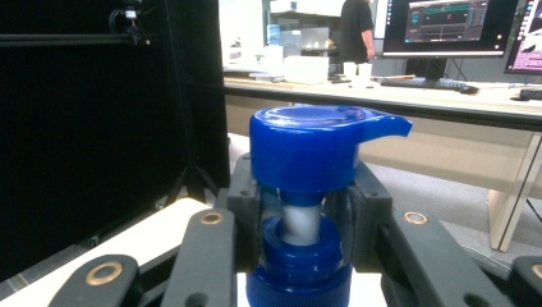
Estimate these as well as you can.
Query: Estimate depth: the spot at pixel (x=104, y=76). Give it in feet.
Result: Approx. 4.1 feet
Query: Estimate depth: the monitor at (x=448, y=24). Give it in feet.
Result: Approx. 4.8 feet
Query: Estimate depth: the spot at pixel (x=141, y=92). Give it in feet.
Result: Approx. 4.6 feet
Query: Estimate depth: the spot at pixel (x=147, y=198). Give it in feet.
Result: Approx. 5.2 feet
